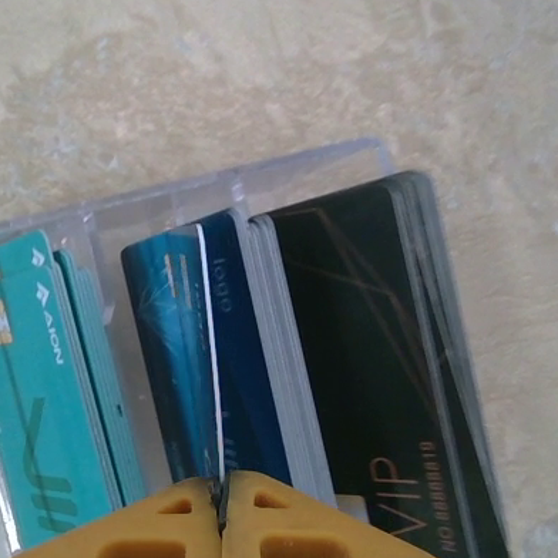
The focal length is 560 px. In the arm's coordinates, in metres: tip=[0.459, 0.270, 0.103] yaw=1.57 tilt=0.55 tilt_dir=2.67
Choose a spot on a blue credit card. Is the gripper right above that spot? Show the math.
Blue credit card: at (162, 266)
Spot straight below the gripper: (189, 457)
Gap right in the picture: about -0.006 m
Gap up in the picture: about 0.041 m
Picture right, in the arm's axes = (cos(yaw), sin(yaw)) = (cos(1.57), sin(1.57)) = (0.001, 1.000)
Picture up, in the arm's axes = (-sin(yaw), cos(yaw)) = (-1.000, 0.001)
Move = gap right * picture right + gap up * picture up = -0.006 * (0.001, 1.000) + 0.041 * (-1.000, 0.001) = (-0.041, -0.006) m
New position = tip + move = (0.459, 0.270) + (-0.041, -0.006) = (0.418, 0.264) m
Length of the move = sqrt((-0.041)^2 + (-0.006)^2) = 0.041 m
Lined up (within 0.02 m)? 0.041 >= 0.02, so no
